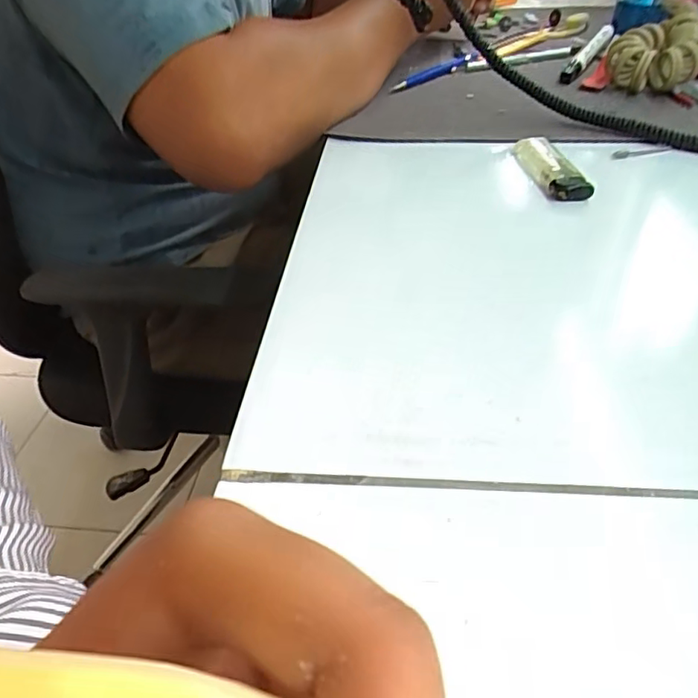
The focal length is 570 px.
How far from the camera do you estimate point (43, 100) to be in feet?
1.736

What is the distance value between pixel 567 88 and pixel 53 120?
0.472 m

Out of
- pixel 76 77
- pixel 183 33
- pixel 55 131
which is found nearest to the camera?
pixel 183 33

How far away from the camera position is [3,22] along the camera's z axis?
478mm

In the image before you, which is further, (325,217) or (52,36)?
(325,217)

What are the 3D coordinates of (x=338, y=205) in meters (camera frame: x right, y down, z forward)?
(-0.010, -0.137, 0.551)

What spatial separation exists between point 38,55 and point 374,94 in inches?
11.33

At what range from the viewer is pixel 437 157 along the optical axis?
46.9cm

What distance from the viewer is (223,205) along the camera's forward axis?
653mm

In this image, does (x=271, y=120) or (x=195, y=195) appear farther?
(x=195, y=195)

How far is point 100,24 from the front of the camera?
0.381 m

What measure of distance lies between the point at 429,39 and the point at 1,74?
41.6 centimetres

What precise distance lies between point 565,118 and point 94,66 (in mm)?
343

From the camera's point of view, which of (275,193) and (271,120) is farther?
(275,193)

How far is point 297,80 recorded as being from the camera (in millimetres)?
378

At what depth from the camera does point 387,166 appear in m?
0.496

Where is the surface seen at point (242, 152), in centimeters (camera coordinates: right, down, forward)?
(-7.7, -14.2, 41.5)

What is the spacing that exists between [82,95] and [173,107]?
175 mm

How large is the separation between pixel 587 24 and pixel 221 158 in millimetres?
444

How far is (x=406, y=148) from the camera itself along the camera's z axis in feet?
1.509

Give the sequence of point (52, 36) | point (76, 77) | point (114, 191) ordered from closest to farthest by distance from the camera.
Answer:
point (52, 36) → point (76, 77) → point (114, 191)

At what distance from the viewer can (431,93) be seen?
50.1cm

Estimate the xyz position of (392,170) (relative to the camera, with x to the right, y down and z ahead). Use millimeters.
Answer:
(38, -156, 499)
